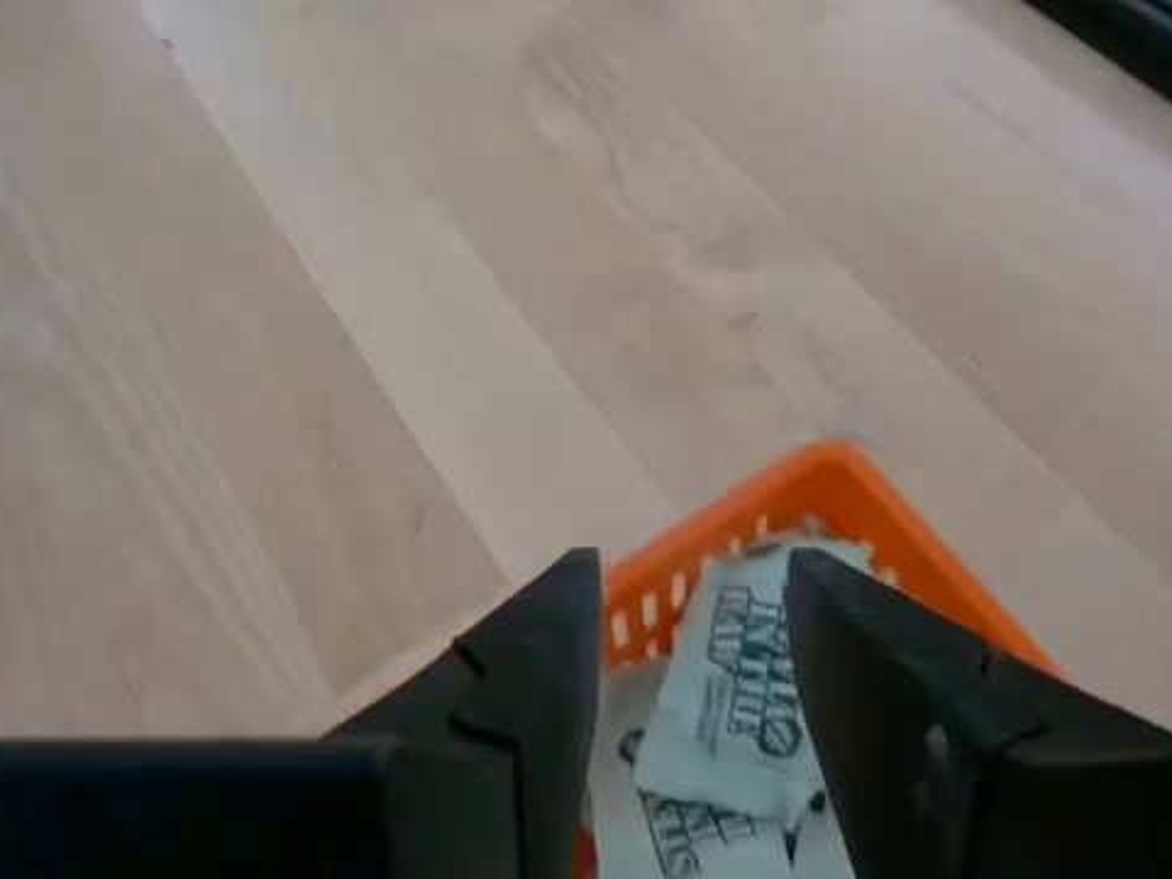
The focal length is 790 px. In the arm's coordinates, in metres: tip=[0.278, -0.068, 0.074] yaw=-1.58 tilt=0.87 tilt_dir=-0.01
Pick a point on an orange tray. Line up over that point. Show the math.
Orange tray: pixel (824, 487)
Going straight down, the gripper lands at: (672, 655)
Offset right in the picture ≈ 0.029 m
Offset up in the picture ≈ 0.028 m
Picture right, in the arm's axes = (cos(yaw), sin(yaw)) = (cos(-1.58), sin(-1.58)) = (-0.009, -1.000)
Picture up, in the arm's axes = (-sin(yaw), cos(yaw)) = (1.000, -0.009)
Move = offset right × picture right + offset up × picture up = 0.029 × (-0.009, -1.000) + 0.028 × (1.000, -0.009) = (0.028, -0.029) m
Goal = tip + move = (0.278, -0.068) + (0.028, -0.029) = (0.306, -0.097) m
Length of the move = √(0.028² + (-0.029)²) = 0.040 m
Lined up before the move (within 0.02 m)? 0.040 ≥ 0.02, so no
